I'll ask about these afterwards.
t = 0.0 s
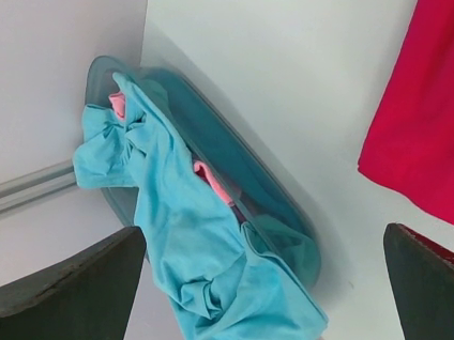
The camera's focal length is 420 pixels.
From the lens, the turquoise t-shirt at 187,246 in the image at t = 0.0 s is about 392 millimetres away.
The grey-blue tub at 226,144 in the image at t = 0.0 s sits 419 millimetres from the camera.
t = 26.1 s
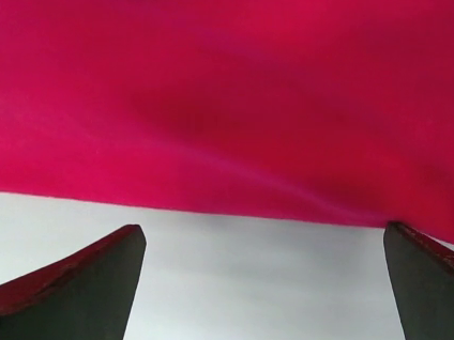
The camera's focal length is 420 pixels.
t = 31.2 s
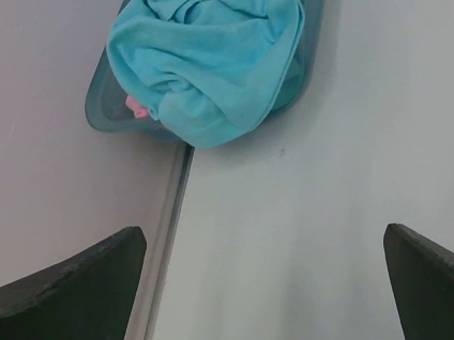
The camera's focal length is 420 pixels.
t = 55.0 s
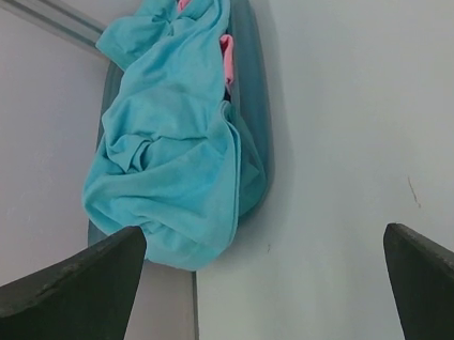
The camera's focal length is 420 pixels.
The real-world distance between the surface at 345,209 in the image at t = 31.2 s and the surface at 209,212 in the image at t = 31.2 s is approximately 131 millimetres.
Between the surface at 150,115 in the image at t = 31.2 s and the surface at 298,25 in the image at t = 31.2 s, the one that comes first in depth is the surface at 298,25 in the image at t = 31.2 s.
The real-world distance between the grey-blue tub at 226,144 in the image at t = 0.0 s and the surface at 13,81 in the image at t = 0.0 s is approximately 234 millimetres.
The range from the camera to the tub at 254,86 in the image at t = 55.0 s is 412 millimetres.
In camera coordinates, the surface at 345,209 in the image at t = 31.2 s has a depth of 298 millimetres.
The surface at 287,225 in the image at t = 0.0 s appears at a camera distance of 388 millimetres.
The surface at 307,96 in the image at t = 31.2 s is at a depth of 373 millimetres.
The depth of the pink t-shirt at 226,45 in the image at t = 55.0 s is 372 millimetres.
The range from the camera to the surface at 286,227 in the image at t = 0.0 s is 382 millimetres.
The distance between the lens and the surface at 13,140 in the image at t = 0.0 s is 515 millimetres.
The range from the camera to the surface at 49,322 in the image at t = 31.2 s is 88 millimetres.
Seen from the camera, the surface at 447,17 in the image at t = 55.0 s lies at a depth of 302 millimetres.
